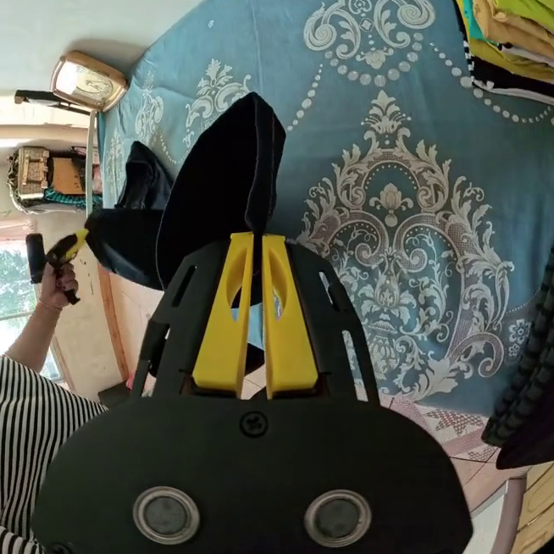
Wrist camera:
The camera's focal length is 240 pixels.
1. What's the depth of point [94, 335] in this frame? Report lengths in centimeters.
That's 377 centimeters.
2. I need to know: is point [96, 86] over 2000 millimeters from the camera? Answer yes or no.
no
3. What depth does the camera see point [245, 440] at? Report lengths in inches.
2 inches.
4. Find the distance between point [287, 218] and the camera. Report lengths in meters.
That's 0.54 meters.
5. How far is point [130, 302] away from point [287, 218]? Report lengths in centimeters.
Best guess: 373 centimeters.
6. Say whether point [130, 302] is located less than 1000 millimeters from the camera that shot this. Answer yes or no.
no
